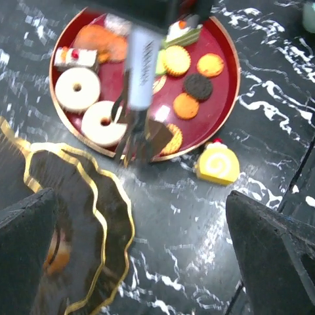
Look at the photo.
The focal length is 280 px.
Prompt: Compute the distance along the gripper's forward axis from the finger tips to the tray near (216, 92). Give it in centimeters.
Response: Close to 30.5 cm.

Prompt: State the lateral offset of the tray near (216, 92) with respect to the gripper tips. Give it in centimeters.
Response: For the tray near (216, 92): 12.0 cm to the right.

